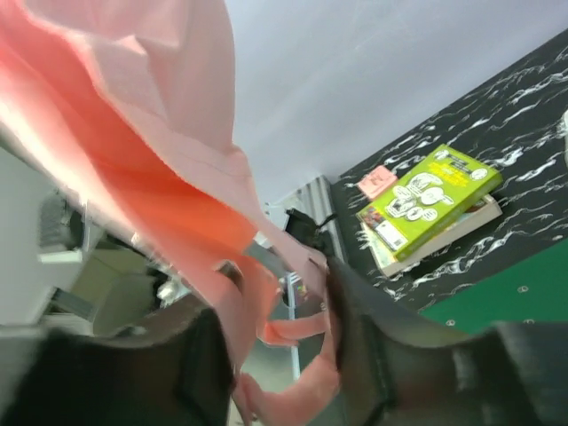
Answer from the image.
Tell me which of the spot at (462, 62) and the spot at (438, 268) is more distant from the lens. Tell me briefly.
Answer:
Looks like the spot at (462, 62).
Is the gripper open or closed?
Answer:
Partly open, with pink material between the jaws.
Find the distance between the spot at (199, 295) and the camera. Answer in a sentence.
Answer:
It's about 10.0 centimeters away.
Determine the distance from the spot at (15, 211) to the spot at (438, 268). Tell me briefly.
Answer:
Approximately 249.0 centimeters.
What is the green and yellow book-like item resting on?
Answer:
It is resting on a pale, book-like item on the black marbled surface.
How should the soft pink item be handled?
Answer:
Grip it firmly enough not to slip, and move slowly so that it doesn't snag or stretch.
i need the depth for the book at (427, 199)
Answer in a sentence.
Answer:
It's roughly 56.2 centimeters from the lens.
